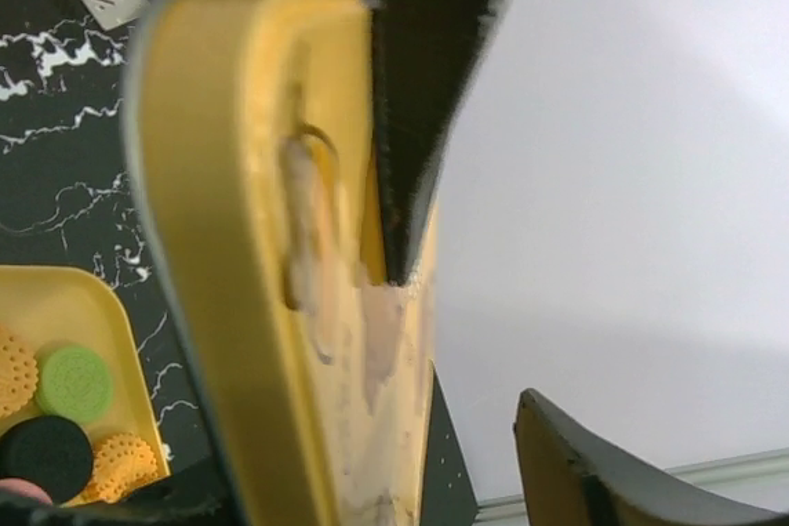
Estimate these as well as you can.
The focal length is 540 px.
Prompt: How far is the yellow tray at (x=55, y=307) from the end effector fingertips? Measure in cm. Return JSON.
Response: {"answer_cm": 25.9}

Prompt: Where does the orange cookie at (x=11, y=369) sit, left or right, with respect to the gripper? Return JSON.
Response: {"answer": "left"}

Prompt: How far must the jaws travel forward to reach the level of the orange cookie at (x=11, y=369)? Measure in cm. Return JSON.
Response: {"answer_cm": 6.9}

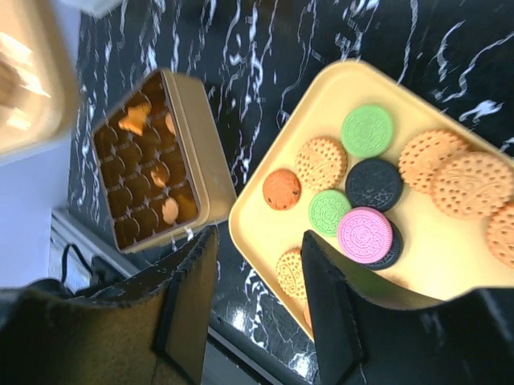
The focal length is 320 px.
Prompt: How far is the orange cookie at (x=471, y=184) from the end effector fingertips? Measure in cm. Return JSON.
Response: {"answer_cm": 15.6}

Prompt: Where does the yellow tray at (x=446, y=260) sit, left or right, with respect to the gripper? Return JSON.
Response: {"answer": "right"}

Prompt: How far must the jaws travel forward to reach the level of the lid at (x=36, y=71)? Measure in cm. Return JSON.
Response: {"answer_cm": 3.0}

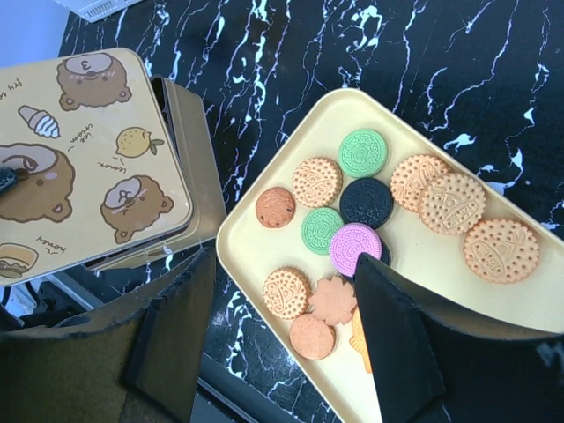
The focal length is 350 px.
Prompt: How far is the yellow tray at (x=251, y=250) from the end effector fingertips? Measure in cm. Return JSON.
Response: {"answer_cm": 21.4}

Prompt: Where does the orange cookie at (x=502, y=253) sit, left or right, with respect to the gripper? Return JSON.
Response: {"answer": "right"}

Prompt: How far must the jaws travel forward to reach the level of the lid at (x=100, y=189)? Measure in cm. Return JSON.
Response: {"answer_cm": 13.2}

